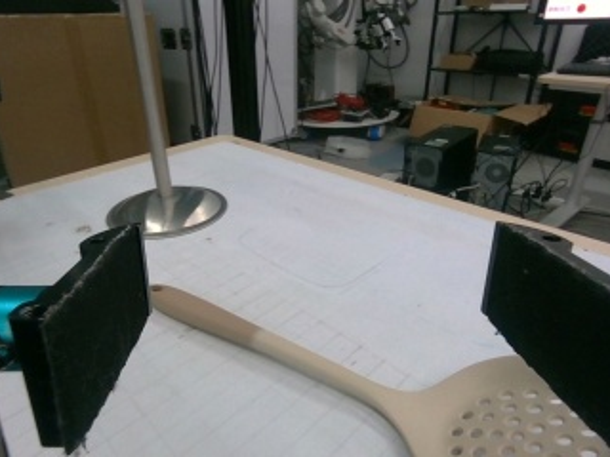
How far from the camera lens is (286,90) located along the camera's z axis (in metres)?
2.67

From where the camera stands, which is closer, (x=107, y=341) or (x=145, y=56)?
(x=107, y=341)

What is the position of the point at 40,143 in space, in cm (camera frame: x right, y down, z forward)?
(-118.7, -38.2, 176.4)

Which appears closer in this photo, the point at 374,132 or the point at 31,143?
the point at 31,143

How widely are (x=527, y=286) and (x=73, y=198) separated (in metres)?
0.59

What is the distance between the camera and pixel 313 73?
334.3cm

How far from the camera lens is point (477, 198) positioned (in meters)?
1.81

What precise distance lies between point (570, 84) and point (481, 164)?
0.43 m

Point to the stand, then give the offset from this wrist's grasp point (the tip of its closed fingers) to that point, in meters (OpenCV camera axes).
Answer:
(166, 208), offset (-0.172, -0.031, 0.390)

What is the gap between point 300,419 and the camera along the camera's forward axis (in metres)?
0.25

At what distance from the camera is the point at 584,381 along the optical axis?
2.82 inches

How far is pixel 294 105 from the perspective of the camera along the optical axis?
275.3 centimetres

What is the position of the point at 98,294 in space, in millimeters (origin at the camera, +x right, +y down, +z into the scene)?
(-36, 12, 70)

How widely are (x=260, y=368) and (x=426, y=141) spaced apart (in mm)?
1661

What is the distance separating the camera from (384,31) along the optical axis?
10.417ft

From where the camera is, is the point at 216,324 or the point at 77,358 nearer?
the point at 77,358

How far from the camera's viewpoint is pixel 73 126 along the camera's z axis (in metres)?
1.82

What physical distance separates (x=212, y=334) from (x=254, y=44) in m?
1.43
